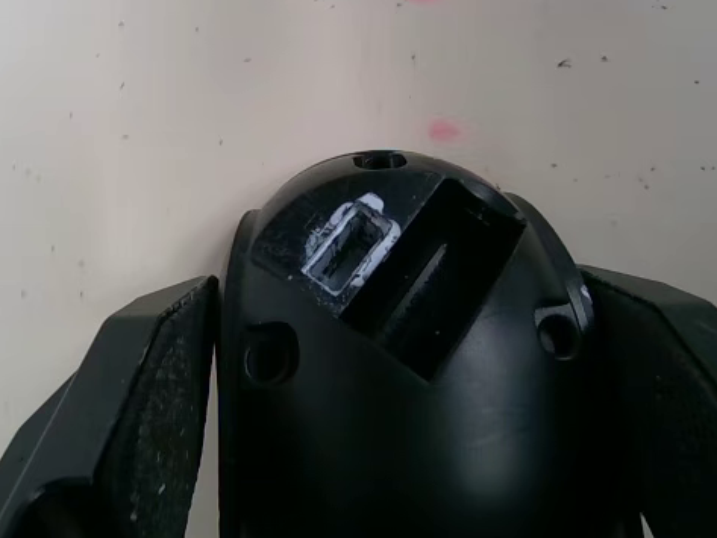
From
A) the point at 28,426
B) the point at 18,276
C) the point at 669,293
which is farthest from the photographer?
the point at 18,276

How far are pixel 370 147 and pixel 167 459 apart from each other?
0.228 feet

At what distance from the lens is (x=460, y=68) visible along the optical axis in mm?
122

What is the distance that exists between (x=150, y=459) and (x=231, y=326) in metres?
0.022

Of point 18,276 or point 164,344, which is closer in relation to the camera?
point 164,344

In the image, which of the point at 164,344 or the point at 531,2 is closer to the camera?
the point at 164,344

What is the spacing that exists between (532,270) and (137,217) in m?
0.073

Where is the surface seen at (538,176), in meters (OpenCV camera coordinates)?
(0.035, -0.018, 0.115)

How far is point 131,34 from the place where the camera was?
0.414ft

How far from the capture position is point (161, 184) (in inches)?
4.51

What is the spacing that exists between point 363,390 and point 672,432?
3.7cm

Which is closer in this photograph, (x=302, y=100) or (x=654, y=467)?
(x=654, y=467)

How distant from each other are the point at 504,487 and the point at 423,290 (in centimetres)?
2.8

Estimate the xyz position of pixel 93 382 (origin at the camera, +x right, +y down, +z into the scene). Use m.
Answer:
(-0.029, 0.012, 0.065)

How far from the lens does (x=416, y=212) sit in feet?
0.300

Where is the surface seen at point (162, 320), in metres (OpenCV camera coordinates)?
(-0.025, 0.007, 0.076)

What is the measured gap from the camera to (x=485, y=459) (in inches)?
3.02

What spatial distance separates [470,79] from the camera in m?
0.121

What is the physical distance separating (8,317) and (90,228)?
2.2 cm

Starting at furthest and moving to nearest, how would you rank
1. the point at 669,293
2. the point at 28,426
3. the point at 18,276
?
1. the point at 18,276
2. the point at 669,293
3. the point at 28,426

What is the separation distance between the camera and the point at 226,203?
0.372ft

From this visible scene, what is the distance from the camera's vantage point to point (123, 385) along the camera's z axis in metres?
0.064

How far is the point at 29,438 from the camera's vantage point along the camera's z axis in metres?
0.060
